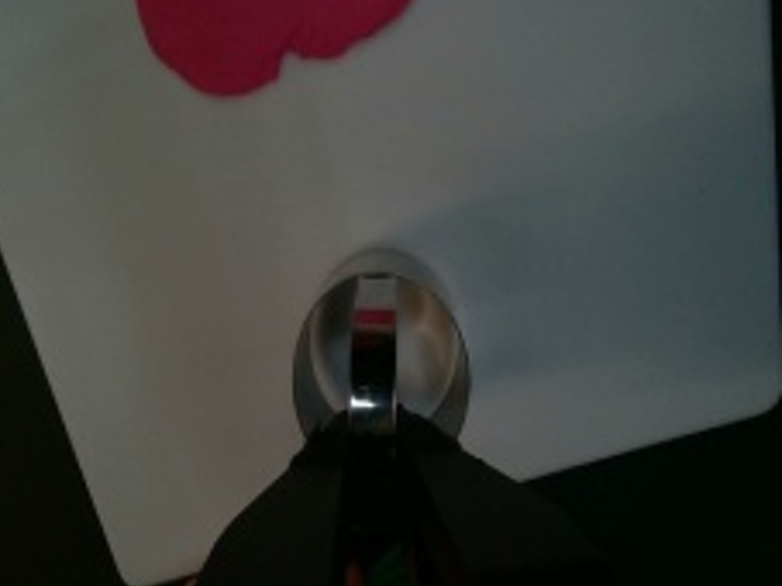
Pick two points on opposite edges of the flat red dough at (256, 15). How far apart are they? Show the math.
True span ≈ 8.6 cm
Edges: (139, 15), (397, 15)
Span in the image = 397 - 139 = 258 px
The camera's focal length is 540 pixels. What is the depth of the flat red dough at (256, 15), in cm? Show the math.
Depth = focal length × true span / span in the image = 540 × 8.6 / 258 = 18.0 cm
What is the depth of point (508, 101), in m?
0.176
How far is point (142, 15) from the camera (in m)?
0.179
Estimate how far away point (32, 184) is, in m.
0.195
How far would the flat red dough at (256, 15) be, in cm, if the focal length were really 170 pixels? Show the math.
Depth = focal length × true span / span in the image = 170 × 8.6 / 258 = 5.7 cm
